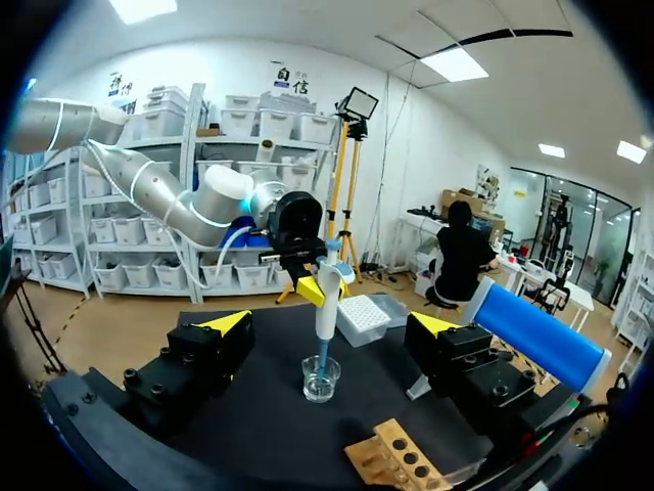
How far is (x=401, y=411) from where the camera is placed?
0.30 metres

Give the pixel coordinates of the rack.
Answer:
(394, 456)

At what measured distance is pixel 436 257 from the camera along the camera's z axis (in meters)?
1.67

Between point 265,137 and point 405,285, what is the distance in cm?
214.6

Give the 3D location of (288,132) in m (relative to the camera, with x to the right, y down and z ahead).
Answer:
(-0.330, -0.829, 1.515)

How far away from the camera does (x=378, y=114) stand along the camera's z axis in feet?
7.31

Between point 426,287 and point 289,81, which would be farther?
point 426,287

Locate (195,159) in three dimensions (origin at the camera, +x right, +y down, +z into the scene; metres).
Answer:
(-1.115, -0.658, 1.435)

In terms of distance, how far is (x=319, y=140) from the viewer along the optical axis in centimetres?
159.7

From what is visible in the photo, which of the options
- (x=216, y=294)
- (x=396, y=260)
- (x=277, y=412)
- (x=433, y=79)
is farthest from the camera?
(x=396, y=260)

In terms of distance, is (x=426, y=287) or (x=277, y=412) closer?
(x=277, y=412)

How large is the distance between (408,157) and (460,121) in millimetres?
1498

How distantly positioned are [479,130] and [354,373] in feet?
14.97

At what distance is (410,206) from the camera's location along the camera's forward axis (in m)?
2.86

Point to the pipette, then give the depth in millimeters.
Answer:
(326, 319), 272 millimeters

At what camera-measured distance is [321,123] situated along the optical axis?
152.8 centimetres

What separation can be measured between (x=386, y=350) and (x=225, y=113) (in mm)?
1761

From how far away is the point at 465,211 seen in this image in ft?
4.50

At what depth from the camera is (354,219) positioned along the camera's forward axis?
2542mm
